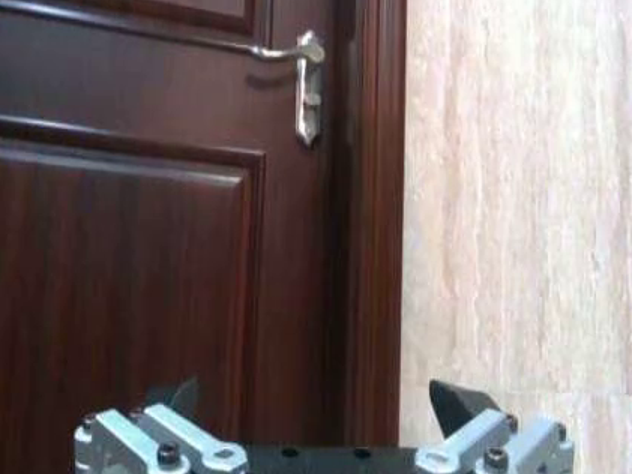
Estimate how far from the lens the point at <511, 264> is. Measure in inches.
That's 31.1 inches.
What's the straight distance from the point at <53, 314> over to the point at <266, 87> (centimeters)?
Roughly 42.0 centimeters.
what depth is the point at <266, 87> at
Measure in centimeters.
Maybe 80.7 centimeters.
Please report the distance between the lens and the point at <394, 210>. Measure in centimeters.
Its depth is about 72.2 centimeters.
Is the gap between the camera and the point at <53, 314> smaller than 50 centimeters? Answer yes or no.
no
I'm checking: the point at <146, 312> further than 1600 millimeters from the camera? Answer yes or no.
no
